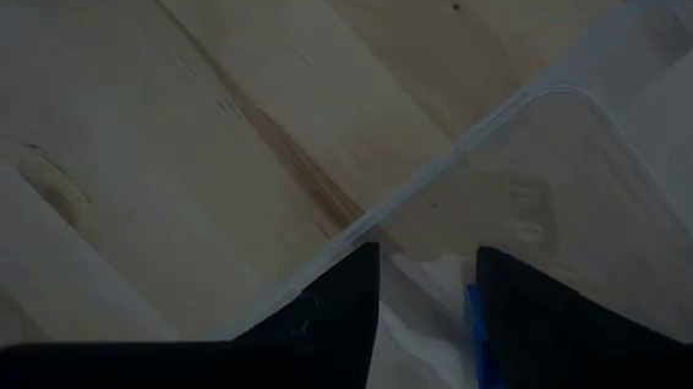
1. gripper to the small blue block near (487, 372) move?? left right up down fwd back
[A] left 2.6 cm, then down 6.6 cm, then forward 2.5 cm
[B] left 2.6 cm, then up 6.6 cm, then forward 2.5 cm
[C] right 2.6 cm, then down 6.6 cm, then forward 2.5 cm
[D] right 2.6 cm, then up 6.6 cm, then forward 2.5 cm
[C]
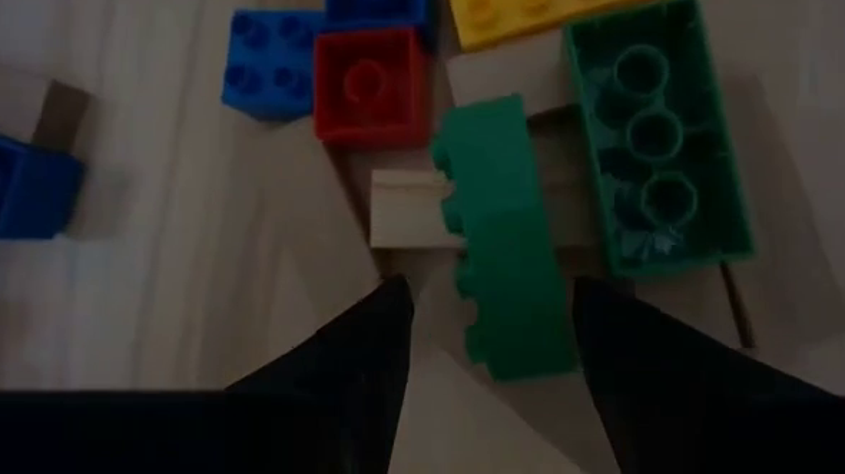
2. gripper to the larger green brick near (675, 225) move?? left right up down fwd back
[A] left 4.0 cm, then up 1.8 cm, then forward 0.4 cm
[B] right 4.0 cm, then up 1.8 cm, then forward 0.4 cm
[B]
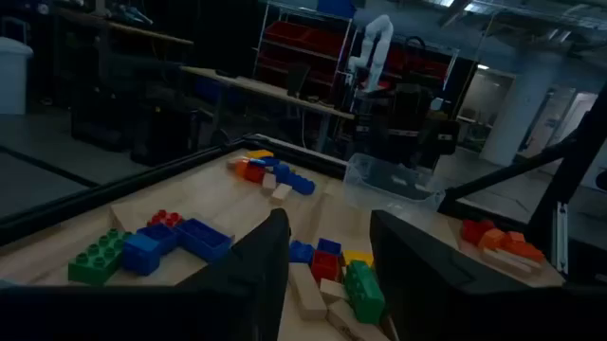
3. gripper to the green brick near (93, 265) move?? left right up down fwd back
[A] left 21.0 cm, then up 12.4 cm, then forward 14.2 cm
[B] right 21.0 cm, then up 12.4 cm, then forward 14.2 cm
[C] right 21.0 cm, then down 12.4 cm, then forward 14.2 cm
[D] left 21.0 cm, then down 12.4 cm, then forward 14.2 cm
[D]
